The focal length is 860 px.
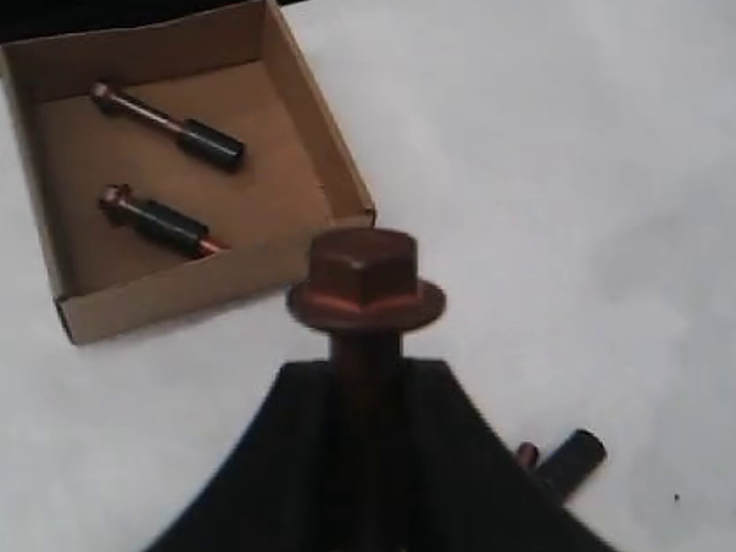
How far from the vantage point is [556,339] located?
45.2cm

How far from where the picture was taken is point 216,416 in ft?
1.342

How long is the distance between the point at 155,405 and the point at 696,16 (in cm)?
43.1

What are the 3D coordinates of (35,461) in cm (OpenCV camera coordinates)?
(-14.5, 8.1, 38.9)

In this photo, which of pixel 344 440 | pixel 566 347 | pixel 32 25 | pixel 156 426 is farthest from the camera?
pixel 32 25

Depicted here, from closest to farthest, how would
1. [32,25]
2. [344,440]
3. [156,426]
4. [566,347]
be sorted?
[344,440] → [156,426] → [566,347] → [32,25]

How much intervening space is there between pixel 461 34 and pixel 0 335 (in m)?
0.322

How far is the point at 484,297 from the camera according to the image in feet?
1.501

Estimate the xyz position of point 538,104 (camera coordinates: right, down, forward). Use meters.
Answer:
(0.104, -0.105, 0.523)

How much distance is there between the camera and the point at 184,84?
1.612ft

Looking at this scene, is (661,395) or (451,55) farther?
(451,55)

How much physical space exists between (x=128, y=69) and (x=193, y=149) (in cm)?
6.1

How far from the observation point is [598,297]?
1.531ft

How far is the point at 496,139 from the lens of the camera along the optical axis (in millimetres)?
506

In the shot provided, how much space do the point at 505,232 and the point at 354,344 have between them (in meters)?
0.379

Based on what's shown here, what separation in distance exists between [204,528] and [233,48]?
43.9 cm

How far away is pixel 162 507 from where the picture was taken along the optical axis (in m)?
0.388

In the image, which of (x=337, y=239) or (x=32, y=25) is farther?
(x=32, y=25)

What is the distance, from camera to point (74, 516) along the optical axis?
0.382 m

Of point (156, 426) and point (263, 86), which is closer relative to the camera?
point (156, 426)

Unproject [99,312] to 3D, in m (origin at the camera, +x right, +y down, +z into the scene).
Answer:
(-0.121, 0.016, 0.390)

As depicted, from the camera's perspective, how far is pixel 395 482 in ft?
0.371

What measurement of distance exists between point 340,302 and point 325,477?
2.1 centimetres
